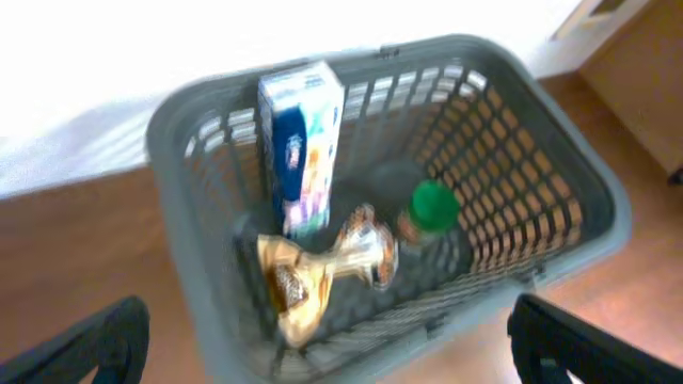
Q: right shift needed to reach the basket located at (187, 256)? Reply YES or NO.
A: NO
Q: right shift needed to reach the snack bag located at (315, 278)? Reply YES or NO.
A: NO
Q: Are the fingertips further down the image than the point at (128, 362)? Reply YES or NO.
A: NO
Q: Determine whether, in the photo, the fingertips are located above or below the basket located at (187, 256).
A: below
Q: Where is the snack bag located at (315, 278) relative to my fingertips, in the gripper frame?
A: 0.038 m left, then 0.253 m down, then 0.315 m forward
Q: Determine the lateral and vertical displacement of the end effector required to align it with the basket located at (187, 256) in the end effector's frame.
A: 0.117 m left, then 0.086 m down
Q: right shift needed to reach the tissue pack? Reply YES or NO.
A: NO
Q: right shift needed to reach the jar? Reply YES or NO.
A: YES
